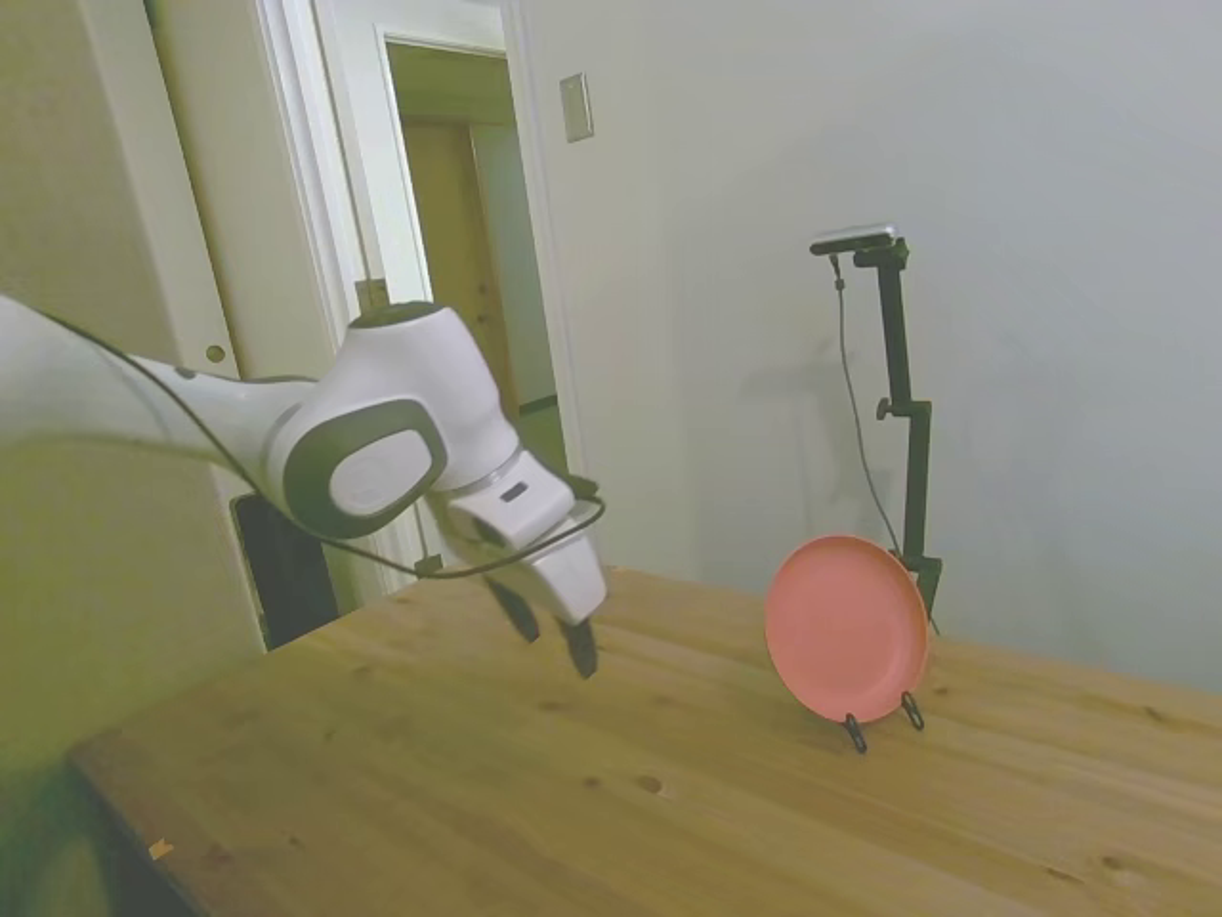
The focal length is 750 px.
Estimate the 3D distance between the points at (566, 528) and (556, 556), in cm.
2.3
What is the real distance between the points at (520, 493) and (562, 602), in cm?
8.7
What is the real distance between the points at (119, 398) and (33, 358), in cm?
10.5
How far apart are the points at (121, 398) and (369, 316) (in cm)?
16.6
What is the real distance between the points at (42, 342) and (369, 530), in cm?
20.7
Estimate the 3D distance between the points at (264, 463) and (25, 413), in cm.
13.7
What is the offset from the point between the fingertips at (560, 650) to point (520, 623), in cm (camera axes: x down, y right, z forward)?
-2.2, -3.9, 1.4
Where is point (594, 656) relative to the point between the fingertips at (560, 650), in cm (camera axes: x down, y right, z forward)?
-0.5, 3.3, -3.9
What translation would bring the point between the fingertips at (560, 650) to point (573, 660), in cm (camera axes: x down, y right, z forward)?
-0.5, 1.5, -5.0
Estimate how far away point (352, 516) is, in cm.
48.8
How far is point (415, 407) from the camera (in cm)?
50.4
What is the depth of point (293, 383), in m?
0.58
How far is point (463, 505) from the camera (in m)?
0.56
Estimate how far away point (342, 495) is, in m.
0.48
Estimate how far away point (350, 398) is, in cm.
49.3
